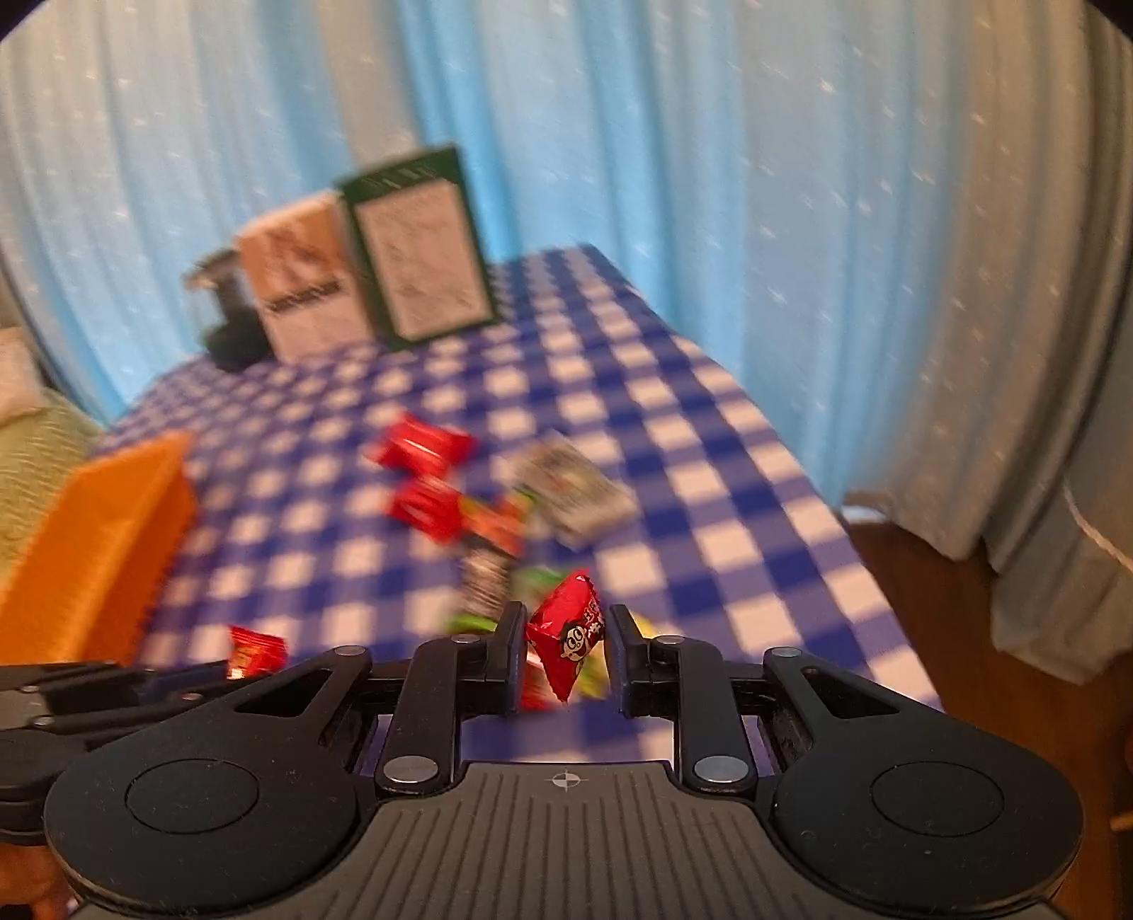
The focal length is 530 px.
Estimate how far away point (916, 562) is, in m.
1.078
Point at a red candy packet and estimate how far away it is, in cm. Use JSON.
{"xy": [257, 653], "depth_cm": 19.8}
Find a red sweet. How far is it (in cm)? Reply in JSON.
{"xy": [423, 449], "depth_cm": 36.8}
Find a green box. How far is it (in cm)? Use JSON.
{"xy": [411, 221], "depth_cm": 45.1}
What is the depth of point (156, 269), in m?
0.816
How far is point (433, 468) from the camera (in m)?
0.363
